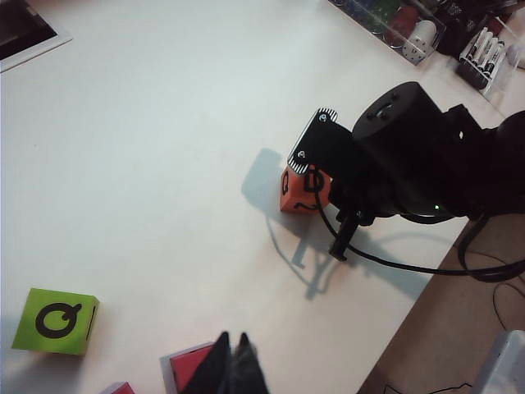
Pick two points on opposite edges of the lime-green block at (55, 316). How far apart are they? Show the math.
Physical span ≈ 4.9 cm
Edge pixels: (51, 352), (59, 292)
Span in the image = sqrt((59 - 51)^2 + (352 - 292)^2) = 61 px
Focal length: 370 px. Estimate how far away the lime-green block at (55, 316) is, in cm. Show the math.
Depth = focal length * physical span / span in the image = 370 * 4.9 / 61 = 29.7 cm
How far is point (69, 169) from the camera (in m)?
0.416
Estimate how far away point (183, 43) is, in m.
0.522
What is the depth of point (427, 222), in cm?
35.7
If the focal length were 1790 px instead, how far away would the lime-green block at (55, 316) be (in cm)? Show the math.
Depth = focal length * physical span / span in the image = 1790 * 4.9 / 61 = 143.8 cm
